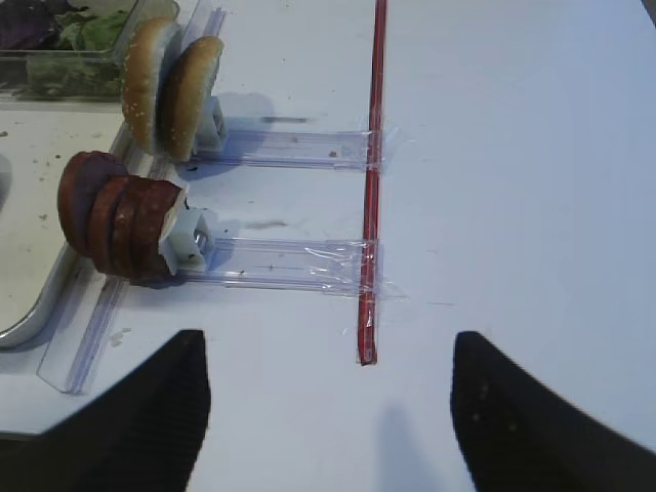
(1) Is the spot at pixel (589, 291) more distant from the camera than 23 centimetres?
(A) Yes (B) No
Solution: (A) Yes
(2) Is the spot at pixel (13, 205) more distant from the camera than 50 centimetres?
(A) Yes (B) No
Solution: (B) No
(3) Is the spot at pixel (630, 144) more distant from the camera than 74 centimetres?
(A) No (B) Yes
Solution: (A) No
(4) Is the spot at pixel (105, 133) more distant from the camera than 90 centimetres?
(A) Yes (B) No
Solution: (B) No
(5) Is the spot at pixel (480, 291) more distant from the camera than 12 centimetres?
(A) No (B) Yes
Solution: (B) Yes
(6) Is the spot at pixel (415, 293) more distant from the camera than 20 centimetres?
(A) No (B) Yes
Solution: (B) Yes
